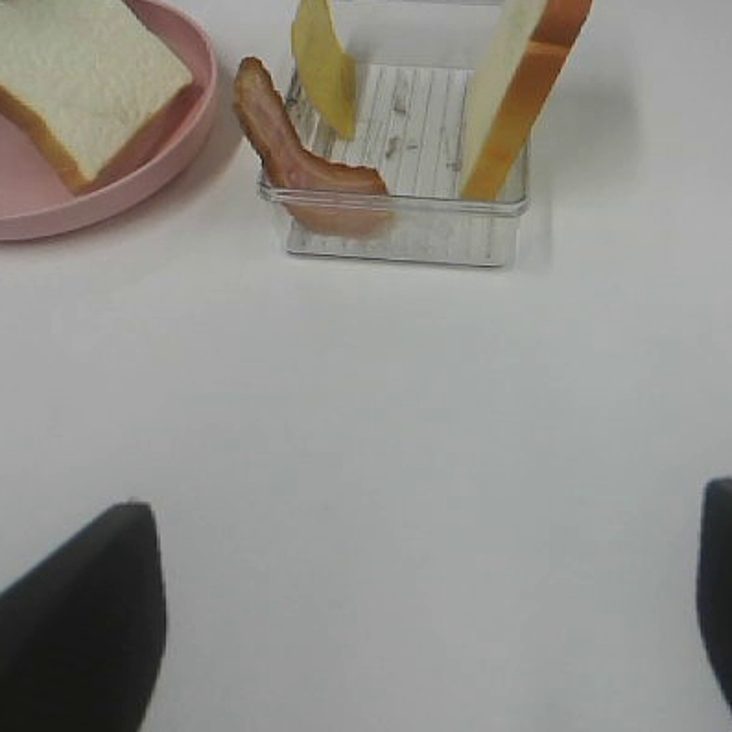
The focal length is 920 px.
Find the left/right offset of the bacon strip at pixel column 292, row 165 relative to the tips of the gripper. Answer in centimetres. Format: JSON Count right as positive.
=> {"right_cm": -5.4}
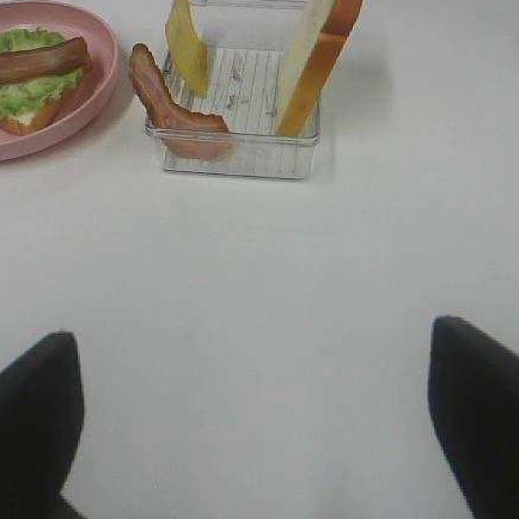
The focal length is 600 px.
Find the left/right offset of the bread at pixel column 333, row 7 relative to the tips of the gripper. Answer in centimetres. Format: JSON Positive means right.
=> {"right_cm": 6.7}
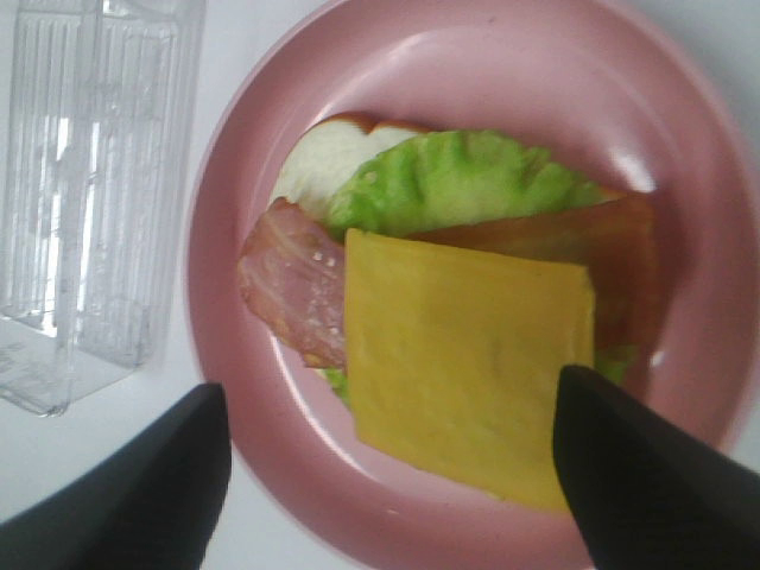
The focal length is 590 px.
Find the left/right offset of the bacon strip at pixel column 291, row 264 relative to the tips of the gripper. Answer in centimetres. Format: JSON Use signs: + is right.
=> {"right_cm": -3.1}
